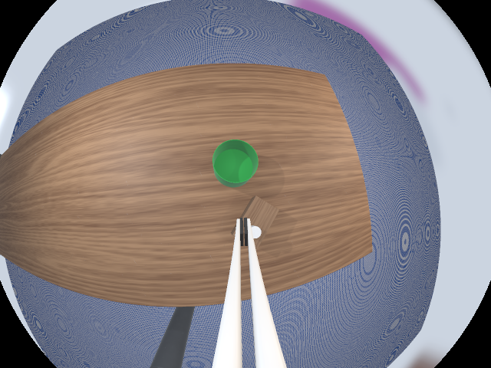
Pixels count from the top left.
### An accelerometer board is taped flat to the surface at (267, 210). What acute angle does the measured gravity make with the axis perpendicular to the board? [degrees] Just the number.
0

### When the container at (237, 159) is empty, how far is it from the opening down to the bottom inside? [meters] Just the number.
0.044

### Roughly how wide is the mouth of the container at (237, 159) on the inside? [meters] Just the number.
0.082

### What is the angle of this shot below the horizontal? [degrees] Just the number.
76

